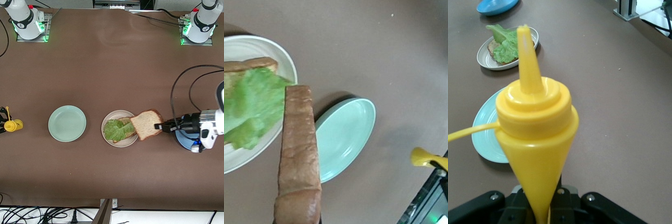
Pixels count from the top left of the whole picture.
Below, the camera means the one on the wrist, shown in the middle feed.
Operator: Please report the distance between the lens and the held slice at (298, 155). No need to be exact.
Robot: Around 6 in.
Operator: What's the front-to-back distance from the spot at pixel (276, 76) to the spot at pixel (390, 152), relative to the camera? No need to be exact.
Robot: Around 22 in.
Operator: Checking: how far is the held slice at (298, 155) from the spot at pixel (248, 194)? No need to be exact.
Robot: Around 17 in.
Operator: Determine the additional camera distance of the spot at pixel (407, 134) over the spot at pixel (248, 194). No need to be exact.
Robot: Around 17 in.
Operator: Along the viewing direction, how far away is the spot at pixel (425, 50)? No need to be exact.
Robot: Around 29 in.
